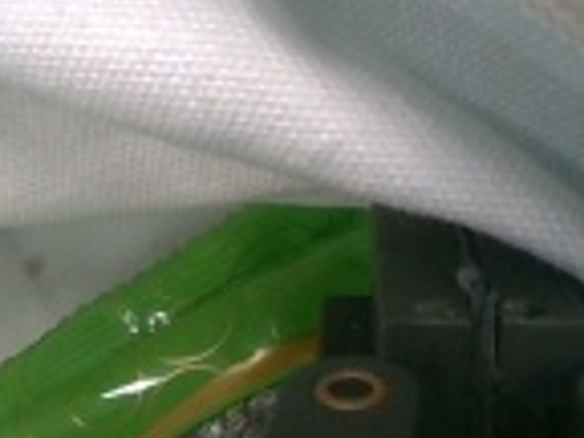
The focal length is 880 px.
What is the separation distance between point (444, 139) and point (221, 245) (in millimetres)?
41

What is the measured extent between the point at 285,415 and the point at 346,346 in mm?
23

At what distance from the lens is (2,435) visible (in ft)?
0.38

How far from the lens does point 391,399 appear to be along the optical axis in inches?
2.71

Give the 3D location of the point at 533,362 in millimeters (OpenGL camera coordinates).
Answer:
(21, -12, -75)

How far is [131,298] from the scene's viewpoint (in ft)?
0.41

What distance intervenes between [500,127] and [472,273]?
21 millimetres

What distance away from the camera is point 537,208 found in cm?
8.8

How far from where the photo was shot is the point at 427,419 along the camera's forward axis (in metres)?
0.08

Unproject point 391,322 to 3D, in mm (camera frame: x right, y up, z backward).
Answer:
(9, -9, -77)

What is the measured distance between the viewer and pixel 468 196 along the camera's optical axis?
8.9 cm

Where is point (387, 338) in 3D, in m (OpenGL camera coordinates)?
(0.009, -0.011, -0.078)

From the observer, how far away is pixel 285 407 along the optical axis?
0.07 meters

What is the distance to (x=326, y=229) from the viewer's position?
0.11 meters

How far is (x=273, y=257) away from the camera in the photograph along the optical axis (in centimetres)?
11.0
